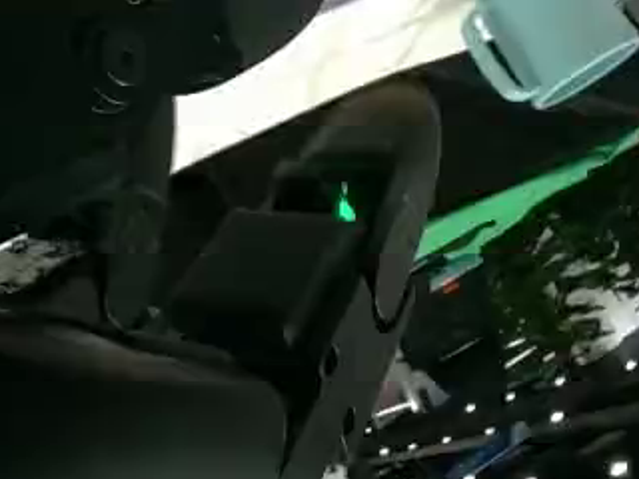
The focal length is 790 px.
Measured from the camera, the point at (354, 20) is 46.8 cm away.
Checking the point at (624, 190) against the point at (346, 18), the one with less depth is the point at (346, 18).
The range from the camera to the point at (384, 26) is 50.7 cm.
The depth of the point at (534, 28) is 48.3 cm.
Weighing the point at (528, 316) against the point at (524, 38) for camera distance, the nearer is the point at (524, 38).
